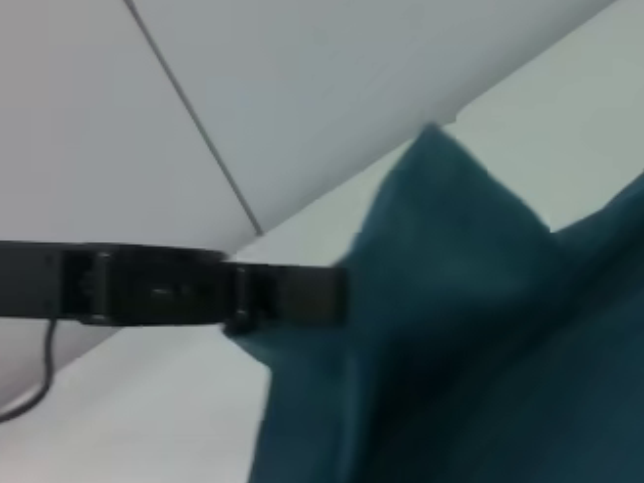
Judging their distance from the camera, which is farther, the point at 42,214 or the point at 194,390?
the point at 42,214

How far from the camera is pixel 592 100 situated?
0.76 metres

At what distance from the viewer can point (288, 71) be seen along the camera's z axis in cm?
83.6

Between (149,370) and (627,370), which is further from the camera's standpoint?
(149,370)

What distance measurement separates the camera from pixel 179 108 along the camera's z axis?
812mm

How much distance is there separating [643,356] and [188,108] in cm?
42.9

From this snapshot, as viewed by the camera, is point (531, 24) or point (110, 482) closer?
point (110, 482)

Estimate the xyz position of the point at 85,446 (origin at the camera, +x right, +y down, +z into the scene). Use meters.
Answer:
(-0.129, 0.112, 0.673)

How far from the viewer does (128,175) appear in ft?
2.65

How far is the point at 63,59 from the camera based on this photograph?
0.78 m

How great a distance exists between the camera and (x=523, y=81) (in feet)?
2.81

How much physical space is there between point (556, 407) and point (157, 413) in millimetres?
270

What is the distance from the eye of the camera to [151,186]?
2.677ft

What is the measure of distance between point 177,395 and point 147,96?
22.4 centimetres

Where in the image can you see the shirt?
(429, 223)

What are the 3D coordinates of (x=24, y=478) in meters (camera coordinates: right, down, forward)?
(-0.161, 0.129, 0.677)

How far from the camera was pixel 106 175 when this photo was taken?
2.631ft

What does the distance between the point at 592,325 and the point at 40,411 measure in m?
0.38
